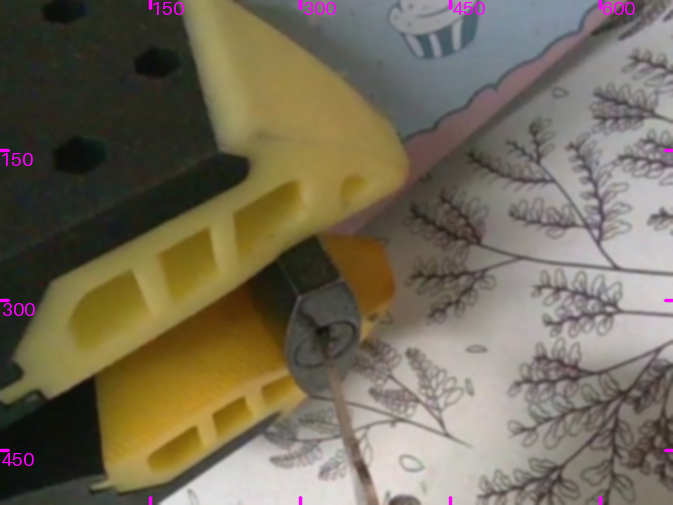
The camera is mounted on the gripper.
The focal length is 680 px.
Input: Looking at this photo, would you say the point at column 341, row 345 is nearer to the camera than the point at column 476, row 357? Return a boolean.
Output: true
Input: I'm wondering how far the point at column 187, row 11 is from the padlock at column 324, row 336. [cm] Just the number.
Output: 5
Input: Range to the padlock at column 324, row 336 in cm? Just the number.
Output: 11
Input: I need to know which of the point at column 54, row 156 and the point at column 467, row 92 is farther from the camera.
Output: point at column 467, row 92
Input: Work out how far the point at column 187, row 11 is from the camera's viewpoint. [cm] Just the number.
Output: 10
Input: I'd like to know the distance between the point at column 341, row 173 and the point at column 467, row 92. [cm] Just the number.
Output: 5
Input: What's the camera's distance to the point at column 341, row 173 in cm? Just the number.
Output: 10
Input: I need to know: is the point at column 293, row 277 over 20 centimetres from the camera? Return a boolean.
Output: false
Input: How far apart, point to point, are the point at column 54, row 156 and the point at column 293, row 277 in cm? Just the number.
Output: 4
